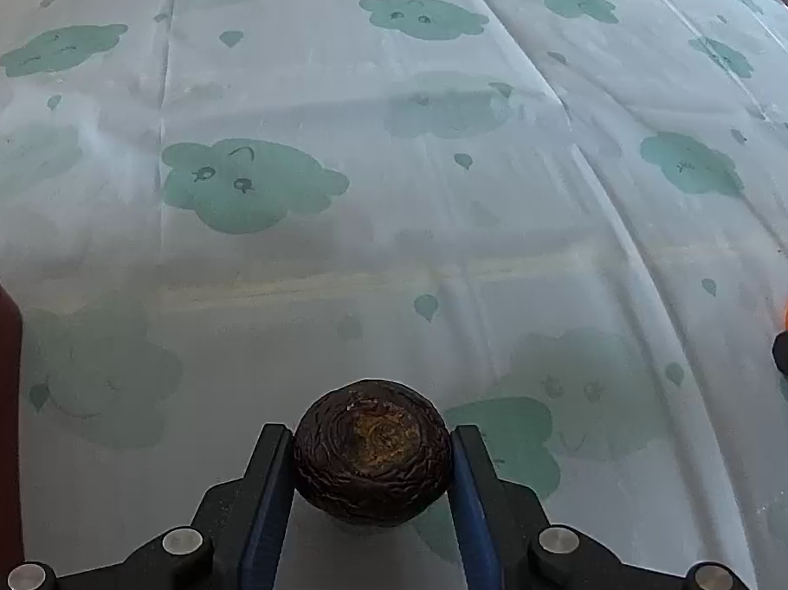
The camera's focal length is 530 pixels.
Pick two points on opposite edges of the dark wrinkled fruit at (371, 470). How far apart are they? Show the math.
Actual size ≈ 3.1 cm
Edges: (371, 380), (371, 524)
Size in the image = 524 − 380 = 144 px
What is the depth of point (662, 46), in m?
0.28
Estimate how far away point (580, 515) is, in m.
0.14
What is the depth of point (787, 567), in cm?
13.1
